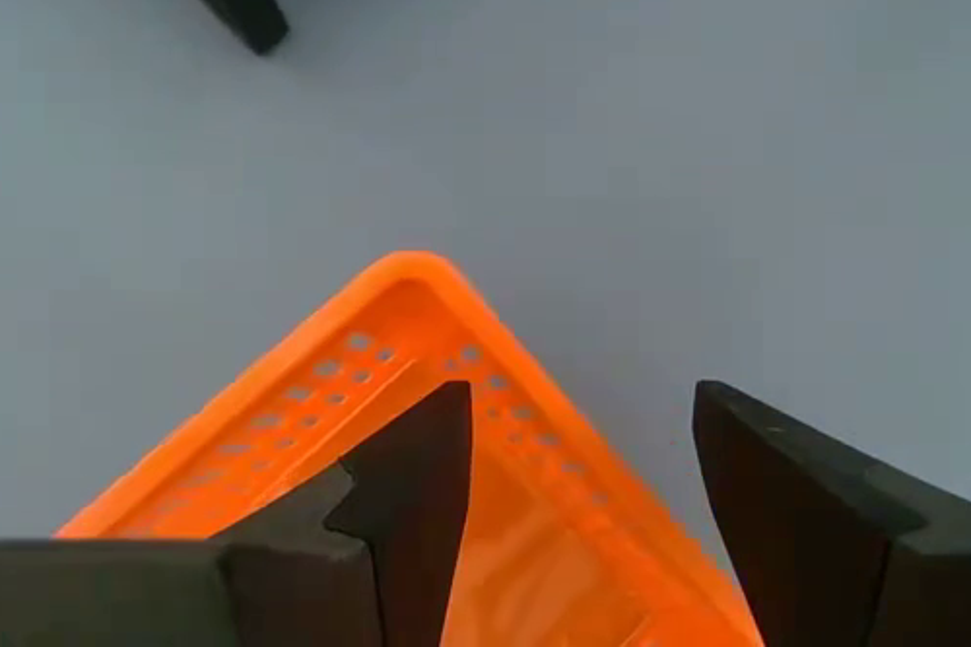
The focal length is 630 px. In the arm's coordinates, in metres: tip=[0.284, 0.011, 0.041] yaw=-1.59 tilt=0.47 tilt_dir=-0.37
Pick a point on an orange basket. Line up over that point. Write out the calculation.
Orange basket: pixel (585, 572)
Where the gripper would land: (534, 398)
Gap right in the picture ≈ 0.012 m
Gap up in the picture ≈ -0.040 m
Picture right, in the arm's axes = (cos(yaw), sin(yaw)) = (cos(-1.59), sin(-1.59)) = (-0.019, -1.000)
Picture up, in the arm's axes = (-sin(yaw), cos(yaw)) = (1.000, -0.019)
Move = gap right × picture right + gap up × picture up = 0.012 × (-0.019, -1.000) + (-0.040) × (1.000, -0.019) = (-0.040, -0.011) m
New position = tip + move = (0.284, 0.011) + (-0.040, -0.011) = (0.244, 0.000) m
Distance to move = √((-0.040)² + (-0.011)²) = 0.041 m
Lined up to begin with (within 0.02 m)? 0.041 ≥ 0.02, so no
